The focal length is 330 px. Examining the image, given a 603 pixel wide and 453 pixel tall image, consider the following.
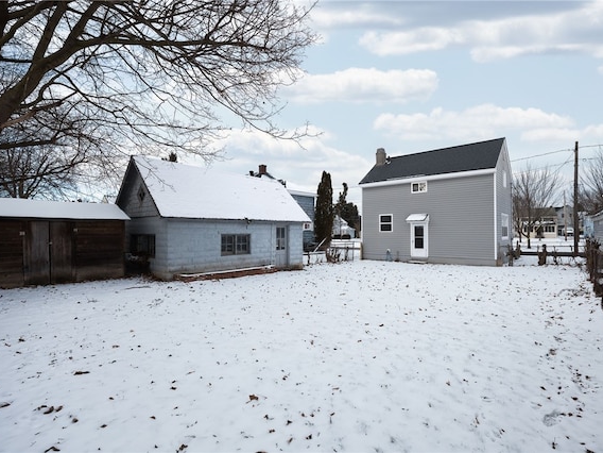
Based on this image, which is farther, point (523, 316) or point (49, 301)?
point (49, 301)

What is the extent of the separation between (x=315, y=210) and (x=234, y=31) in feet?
89.7

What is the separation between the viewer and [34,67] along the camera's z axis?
471 centimetres

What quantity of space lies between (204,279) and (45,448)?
1143cm

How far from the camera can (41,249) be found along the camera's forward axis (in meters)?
12.8

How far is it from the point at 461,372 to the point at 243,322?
482 cm

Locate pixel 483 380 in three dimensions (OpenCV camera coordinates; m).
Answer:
(2.75, 2.32, 4.93)

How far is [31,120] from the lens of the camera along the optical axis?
23.2 feet

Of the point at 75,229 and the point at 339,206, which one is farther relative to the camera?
the point at 339,206

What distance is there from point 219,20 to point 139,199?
1253 centimetres

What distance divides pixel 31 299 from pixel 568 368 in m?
13.7

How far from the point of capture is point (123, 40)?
17.1 ft

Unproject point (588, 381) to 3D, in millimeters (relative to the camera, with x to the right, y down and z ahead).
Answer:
(4306, 2314, 4860)

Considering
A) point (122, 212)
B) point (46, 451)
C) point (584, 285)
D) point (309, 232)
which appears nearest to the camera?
point (46, 451)

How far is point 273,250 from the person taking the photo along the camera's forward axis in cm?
1825

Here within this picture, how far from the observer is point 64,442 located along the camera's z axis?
11.7 ft

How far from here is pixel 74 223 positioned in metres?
13.6

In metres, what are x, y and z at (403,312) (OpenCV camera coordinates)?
(2.80, 2.33, 8.94)

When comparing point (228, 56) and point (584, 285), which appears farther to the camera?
point (584, 285)

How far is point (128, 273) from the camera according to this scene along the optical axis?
1548 cm

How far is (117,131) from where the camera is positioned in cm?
674

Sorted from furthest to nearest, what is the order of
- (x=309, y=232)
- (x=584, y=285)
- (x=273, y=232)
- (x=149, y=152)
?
(x=309, y=232) → (x=273, y=232) → (x=584, y=285) → (x=149, y=152)

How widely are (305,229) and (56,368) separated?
27294 mm
